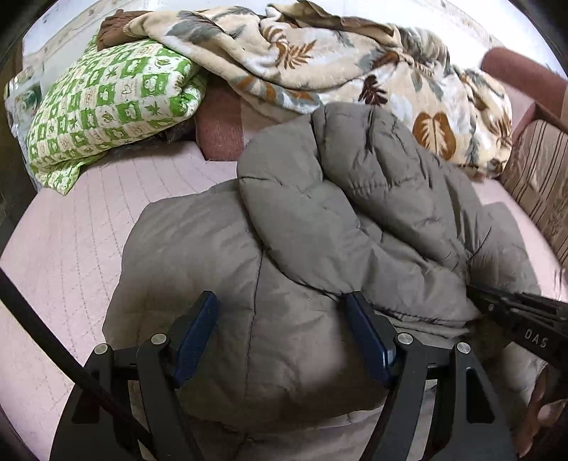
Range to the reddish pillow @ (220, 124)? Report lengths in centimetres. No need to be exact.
35 cm

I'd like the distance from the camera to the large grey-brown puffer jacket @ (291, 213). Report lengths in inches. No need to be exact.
5 in

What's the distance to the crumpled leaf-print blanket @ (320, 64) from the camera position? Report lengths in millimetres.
297 mm

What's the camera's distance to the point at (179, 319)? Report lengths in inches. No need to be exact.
3 in

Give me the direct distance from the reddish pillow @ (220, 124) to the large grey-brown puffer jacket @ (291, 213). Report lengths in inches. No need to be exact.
12 in

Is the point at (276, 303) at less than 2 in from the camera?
No

